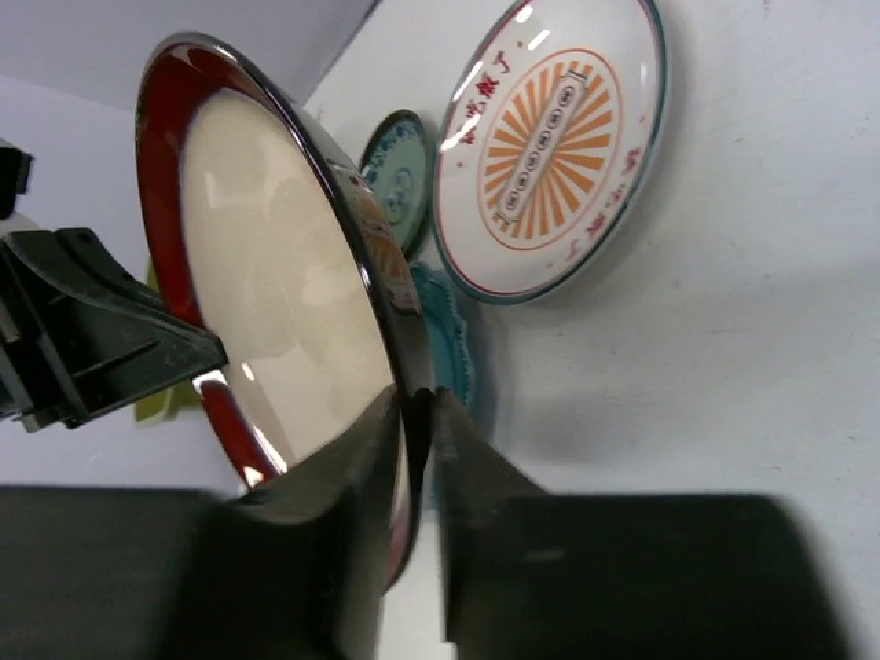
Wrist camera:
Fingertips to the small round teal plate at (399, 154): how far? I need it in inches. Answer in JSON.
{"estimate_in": 15.7}
